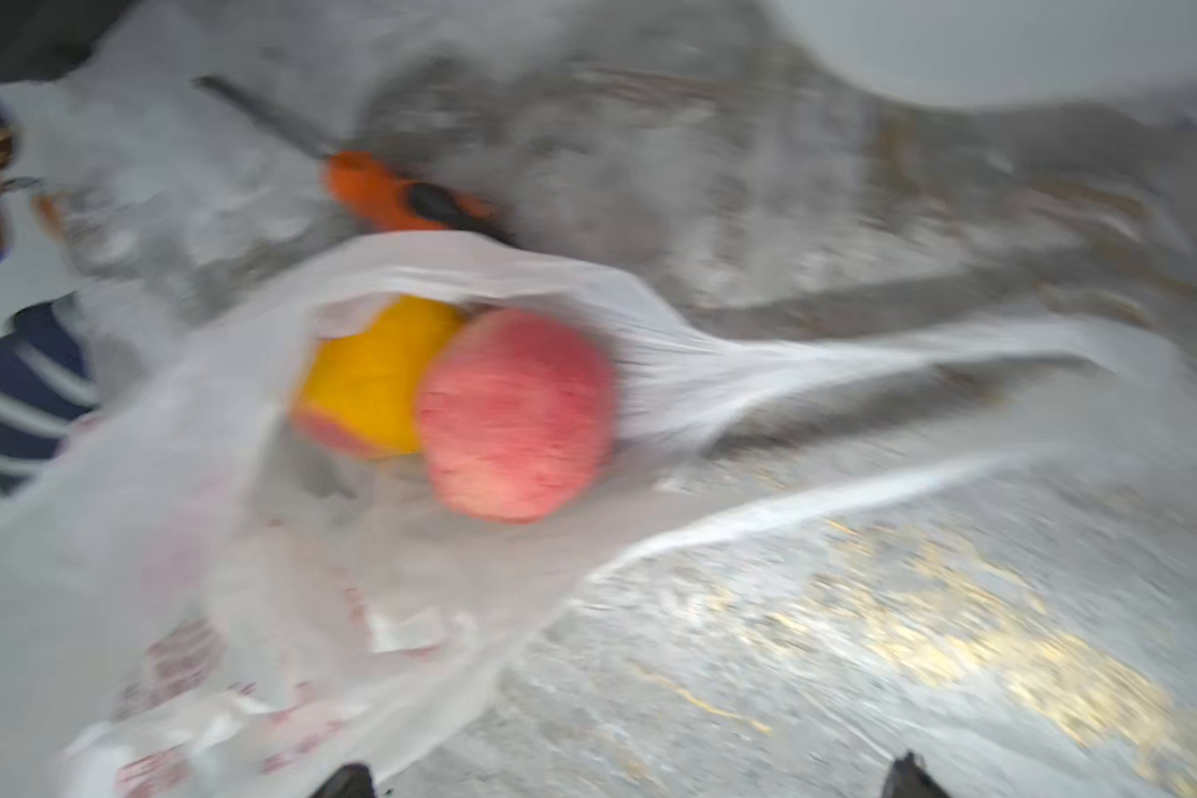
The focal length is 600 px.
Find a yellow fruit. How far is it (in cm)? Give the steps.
Location: (374, 376)
Edges: (353, 436), (404, 297)
Apparent size = √((404 - 353)² + (436 - 297)²) = 148 px
Physical size ≈ 5.3 cm
Depth = focal length · physical size / apparent size = 600 · 5.3 / 148 = 21.5 cm
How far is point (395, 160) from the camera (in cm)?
27.3
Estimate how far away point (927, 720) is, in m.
0.20
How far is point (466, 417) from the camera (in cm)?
19.2
